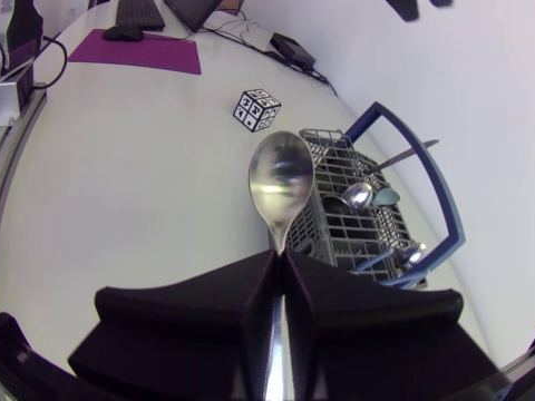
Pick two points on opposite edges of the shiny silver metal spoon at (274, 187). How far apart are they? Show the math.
True size ≈ 2.6 cm
Edges: (248, 174), (305, 203)
Apparent size = sqrt((305 - 248)^2 + (203 - 174)^2) = 64 px
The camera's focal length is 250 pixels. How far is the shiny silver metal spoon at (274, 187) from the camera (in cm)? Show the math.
Depth = focal length * true size / apparent size = 250 * 2.6 / 64 = 10.2 cm
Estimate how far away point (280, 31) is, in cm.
126.3
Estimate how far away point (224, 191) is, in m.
0.363
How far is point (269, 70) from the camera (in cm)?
77.8
